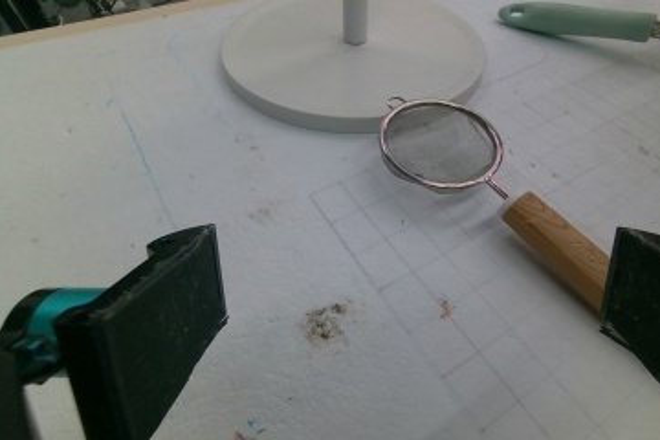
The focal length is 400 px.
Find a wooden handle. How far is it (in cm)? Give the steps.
Position in the image: (576, 259)
Endpoints: (548, 265), (581, 233)
Size in the image = sqrt((581 - 548)^2 + (265 - 233)^2) = 46 px
Physical size ≈ 2.1 cm
Distance from the camera = focal length * physical size / size in the image = 400 * 2.1 / 46 = 18.3 cm
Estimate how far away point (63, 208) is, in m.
0.213
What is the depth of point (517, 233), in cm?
19.7
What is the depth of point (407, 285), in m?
0.192
